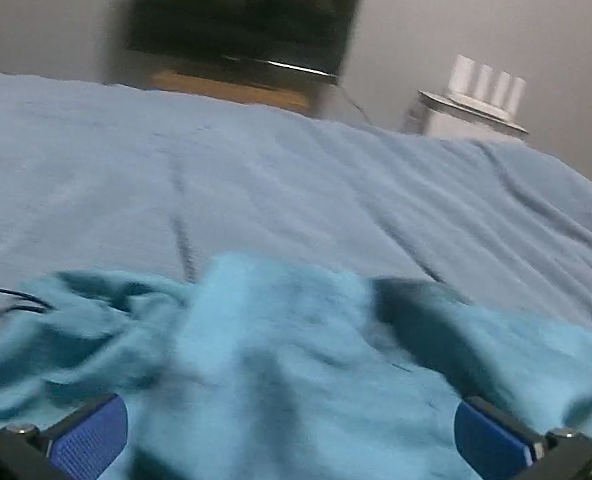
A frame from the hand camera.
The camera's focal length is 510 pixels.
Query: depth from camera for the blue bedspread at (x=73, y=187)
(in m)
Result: 0.54 m
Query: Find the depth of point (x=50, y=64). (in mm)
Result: 1739 mm
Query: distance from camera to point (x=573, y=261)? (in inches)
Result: 26 in
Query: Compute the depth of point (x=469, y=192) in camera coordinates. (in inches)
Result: 32 in
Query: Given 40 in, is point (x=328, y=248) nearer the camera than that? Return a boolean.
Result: true
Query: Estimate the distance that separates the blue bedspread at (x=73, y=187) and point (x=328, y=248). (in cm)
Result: 29 cm
